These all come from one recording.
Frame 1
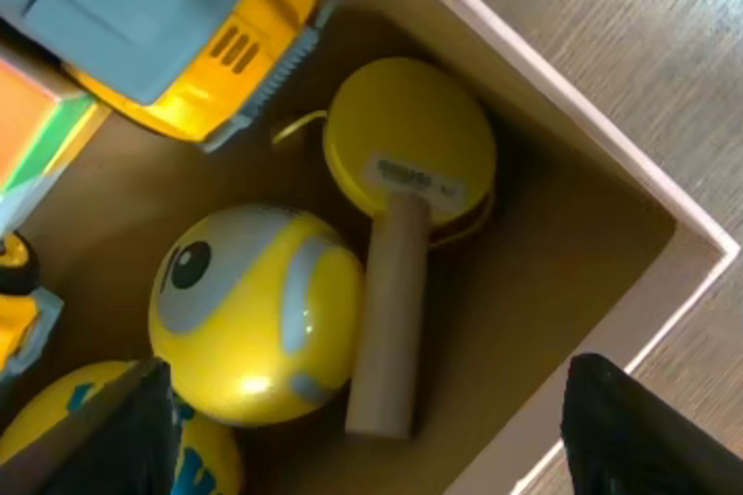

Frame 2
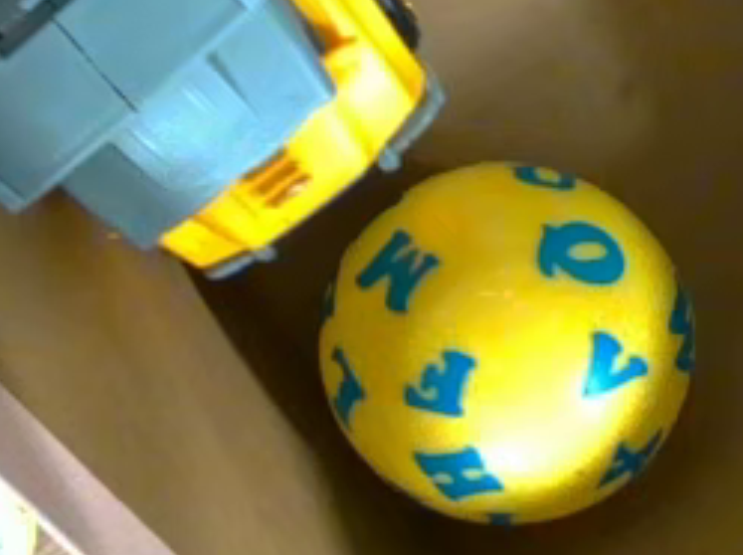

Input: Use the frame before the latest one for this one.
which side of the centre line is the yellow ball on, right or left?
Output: Left
